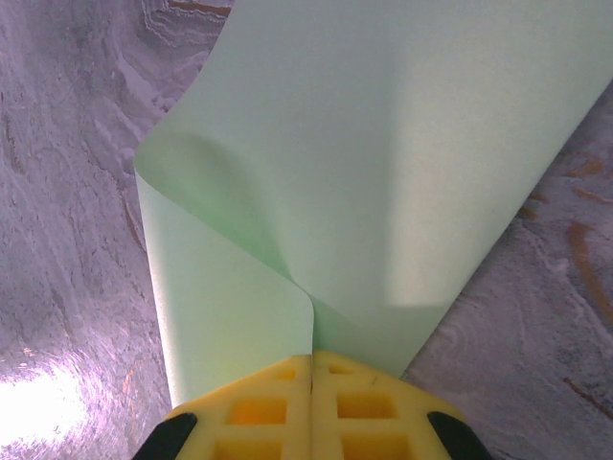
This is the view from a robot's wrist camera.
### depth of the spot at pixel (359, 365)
I'd say 8.2 cm.

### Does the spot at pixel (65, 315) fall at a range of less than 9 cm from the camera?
No

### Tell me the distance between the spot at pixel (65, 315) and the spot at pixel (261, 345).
My estimate is 10.3 cm.

